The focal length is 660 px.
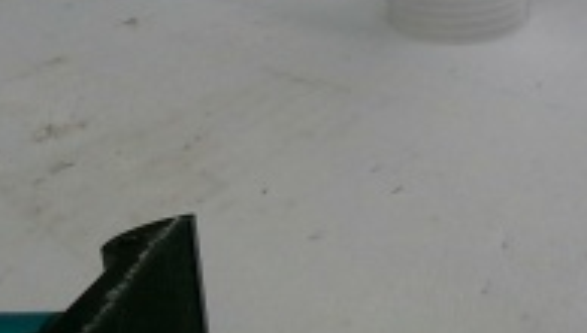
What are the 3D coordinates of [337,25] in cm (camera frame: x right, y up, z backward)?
(2.3, 7.0, -33.4)

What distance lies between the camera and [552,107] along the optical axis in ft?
0.78

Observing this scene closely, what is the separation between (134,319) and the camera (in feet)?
0.26

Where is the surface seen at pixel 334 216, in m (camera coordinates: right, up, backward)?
(0.013, -0.016, -0.205)

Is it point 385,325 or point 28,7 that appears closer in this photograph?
point 385,325

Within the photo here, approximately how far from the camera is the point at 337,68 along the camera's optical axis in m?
0.29

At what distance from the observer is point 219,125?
265mm

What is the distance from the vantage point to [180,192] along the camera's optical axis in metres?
0.23

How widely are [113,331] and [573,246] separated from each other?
5.54 inches

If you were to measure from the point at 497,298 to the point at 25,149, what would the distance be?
19.4 centimetres

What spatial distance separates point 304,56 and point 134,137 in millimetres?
88

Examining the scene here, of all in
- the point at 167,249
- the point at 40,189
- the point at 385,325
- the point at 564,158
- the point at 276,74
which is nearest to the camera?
the point at 167,249

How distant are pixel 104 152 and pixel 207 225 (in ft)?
0.23

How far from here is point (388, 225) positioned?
0.645 feet

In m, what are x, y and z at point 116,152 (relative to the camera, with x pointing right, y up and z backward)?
(-0.065, 0.005, -0.260)

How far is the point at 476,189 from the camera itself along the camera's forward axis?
20.5 centimetres

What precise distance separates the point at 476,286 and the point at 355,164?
0.07m

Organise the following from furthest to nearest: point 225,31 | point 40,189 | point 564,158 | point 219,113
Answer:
point 225,31 > point 219,113 > point 40,189 > point 564,158

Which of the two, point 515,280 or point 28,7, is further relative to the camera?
point 28,7

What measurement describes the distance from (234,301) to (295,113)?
0.339 ft

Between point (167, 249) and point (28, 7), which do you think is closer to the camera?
point (167, 249)

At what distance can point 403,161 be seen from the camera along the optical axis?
0.736 ft

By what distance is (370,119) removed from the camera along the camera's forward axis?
0.25 meters
